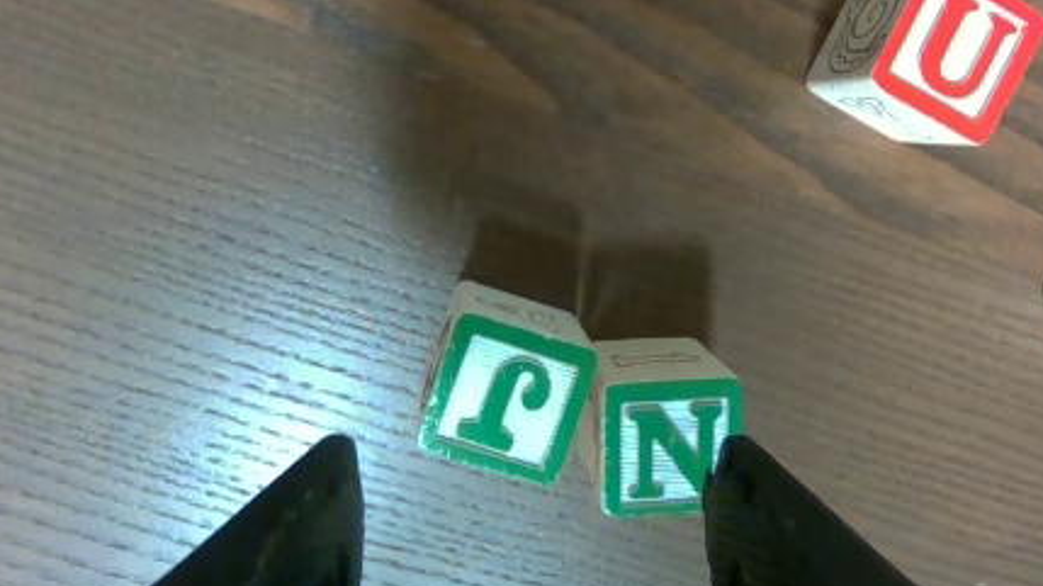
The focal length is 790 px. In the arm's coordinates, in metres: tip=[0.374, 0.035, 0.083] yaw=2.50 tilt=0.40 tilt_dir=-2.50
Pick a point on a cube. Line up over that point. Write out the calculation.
Cube: pixel (509, 382)
Where the gripper would land: (484, 351)
Error right in the picture ≈ 0.005 m
Error up in the picture ≈ -0.007 m
Picture right, in the arm's axes = (cos(yaw), sin(yaw)) = (cos(2.50), sin(2.50)) = (-0.801, 0.598)
Picture up, in the arm's axes = (-sin(yaw), cos(yaw)) = (-0.598, -0.801)
Move = error right · picture right + error up · picture up = 0.005 · (-0.801, 0.598) + (-0.007) · (-0.598, -0.801) = (0.000, 0.009) m
New position = tip + move = (0.374, 0.035) + (0.000, 0.009) = (0.374, 0.044) m
Length of the move = √(0.000² + 0.009²) = 0.009 m
Lined up already (within 0.02 m)? 0.009 < 0.02, so yes
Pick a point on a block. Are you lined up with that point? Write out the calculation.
Block: pixel (920, 66)
Where the gripper would land: (484, 351)
Error right in the picture ≈ 0.088 m
Error up in the picture ≈ 0.057 m
Picture right, in the arm's axes = (cos(yaw), sin(yaw)) = (cos(2.50), sin(2.50)) = (-0.801, 0.598)
Picture up, in the arm's axes = (-sin(yaw), cos(yaw)) = (-0.598, -0.801)
Move = error right · picture right + error up · picture up = 0.088 · (-0.801, 0.598) + 0.057 · (-0.598, -0.801) = (-0.105, 0.007) m
New position = tip + move = (0.374, 0.035) + (-0.105, 0.007) = (0.269, 0.042) m
Length of the move = √((-0.105)² + 0.007²) = 0.105 m
Lined up (within 0.02 m)? 0.105 ≥ 0.02, so no
